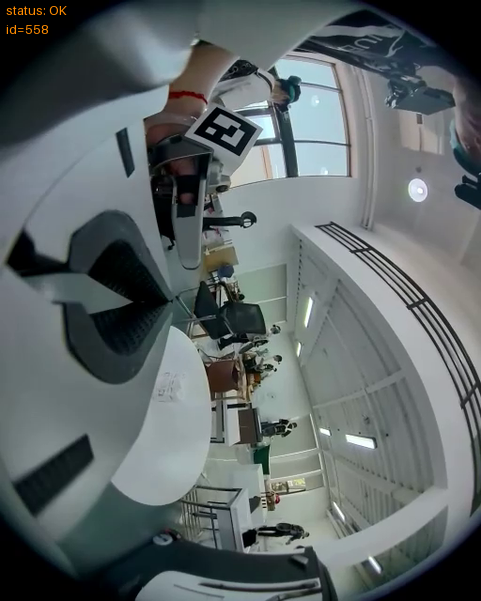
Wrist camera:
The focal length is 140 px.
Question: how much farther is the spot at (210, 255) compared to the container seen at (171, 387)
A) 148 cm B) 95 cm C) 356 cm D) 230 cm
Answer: C

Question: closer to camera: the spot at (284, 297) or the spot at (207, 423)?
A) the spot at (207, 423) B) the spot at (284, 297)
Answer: A

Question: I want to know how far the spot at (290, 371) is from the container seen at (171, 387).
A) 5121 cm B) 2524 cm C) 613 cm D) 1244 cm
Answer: C

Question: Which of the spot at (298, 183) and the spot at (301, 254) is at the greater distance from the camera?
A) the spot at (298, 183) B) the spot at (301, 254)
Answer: B

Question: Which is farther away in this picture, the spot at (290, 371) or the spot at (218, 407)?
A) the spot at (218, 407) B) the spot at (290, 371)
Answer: B

